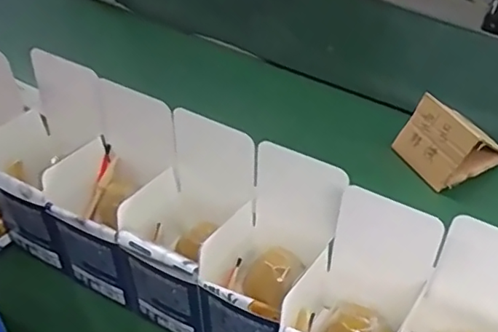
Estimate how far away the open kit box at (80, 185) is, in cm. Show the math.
Opposite edges: (131, 89), (78, 282)
Actual size ≈ 18.3 cm
Apparent size = sqrt((131 - 78)^2 + (282 - 89)^2) = 200 px
Focal length ≈ 560 px
Distance = focal length * actual size / apparent size = 560 * 18.3 / 200 = 51.2 cm
